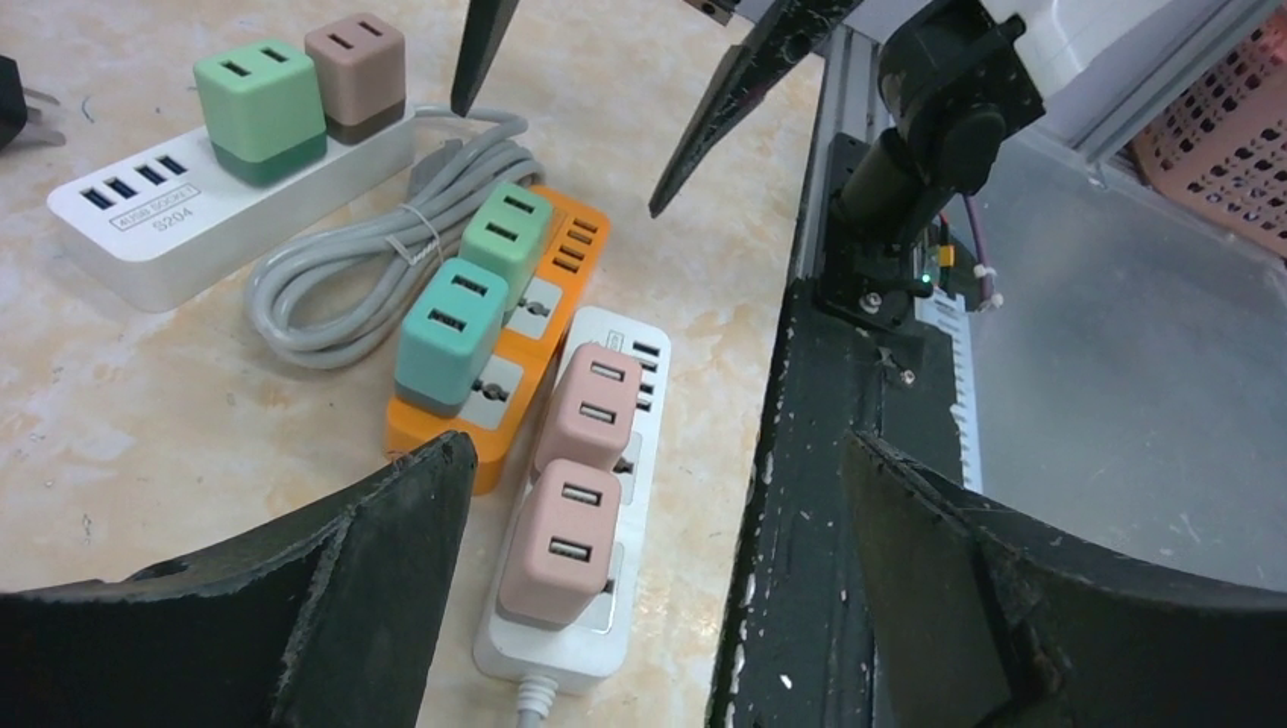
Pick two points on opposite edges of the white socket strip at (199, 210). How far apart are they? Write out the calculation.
Actual span: about 15.5 cm
Edge pixels: (77, 263), (412, 121)
Apparent span = sqrt((412 - 77)^2 + (263 - 121)^2) = 364 px
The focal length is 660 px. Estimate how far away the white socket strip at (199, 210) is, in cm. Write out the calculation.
Distance = focal length * actual span / apparent span = 660 * 15.5 / 364 = 28.1 cm
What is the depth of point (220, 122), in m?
0.258
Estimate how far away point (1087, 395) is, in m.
0.451
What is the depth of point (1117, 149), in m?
0.663
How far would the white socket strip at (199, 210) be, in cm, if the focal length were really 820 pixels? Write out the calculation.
Distance = focal length * actual span / apparent span = 820 * 15.5 / 364 = 34.9 cm
